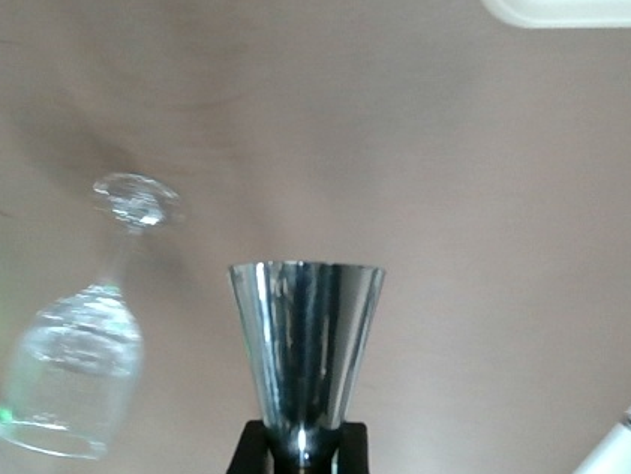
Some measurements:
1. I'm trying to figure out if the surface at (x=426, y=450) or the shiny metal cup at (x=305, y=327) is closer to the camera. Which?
The shiny metal cup at (x=305, y=327).
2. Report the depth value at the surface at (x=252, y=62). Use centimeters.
About 36 cm.
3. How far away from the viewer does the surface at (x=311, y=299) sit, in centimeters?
About 13 cm.
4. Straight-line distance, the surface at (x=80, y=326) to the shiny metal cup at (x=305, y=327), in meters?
About 0.31 m.
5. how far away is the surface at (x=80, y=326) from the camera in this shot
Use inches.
About 16 in.
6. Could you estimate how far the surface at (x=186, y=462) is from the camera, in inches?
About 42 in.
